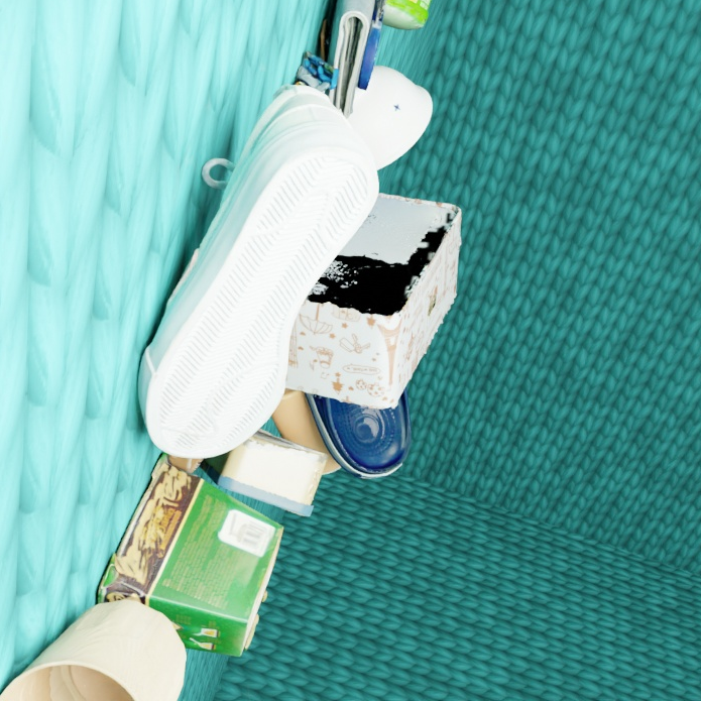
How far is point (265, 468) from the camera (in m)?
0.796
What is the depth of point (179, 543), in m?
0.632
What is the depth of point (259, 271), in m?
0.489
